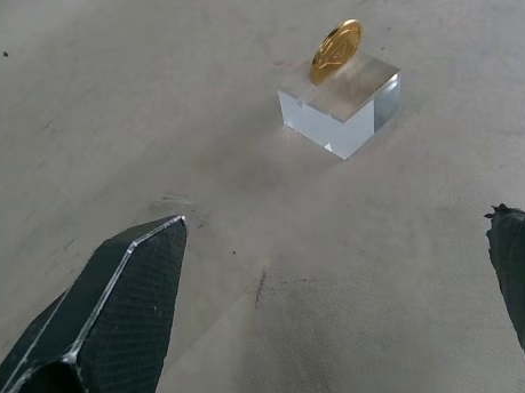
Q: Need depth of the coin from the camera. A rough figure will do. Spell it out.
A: six inches
